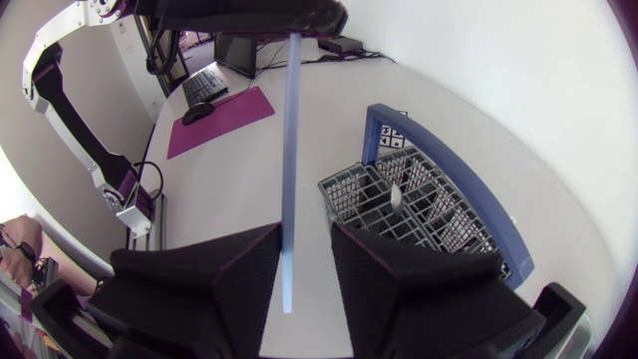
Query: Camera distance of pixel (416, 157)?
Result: Around 28.0 centimeters.
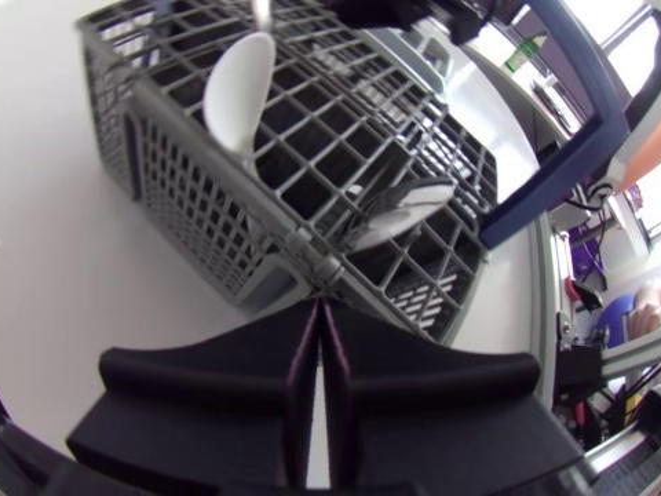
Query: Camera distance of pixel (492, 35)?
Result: Around 136.9 centimeters.
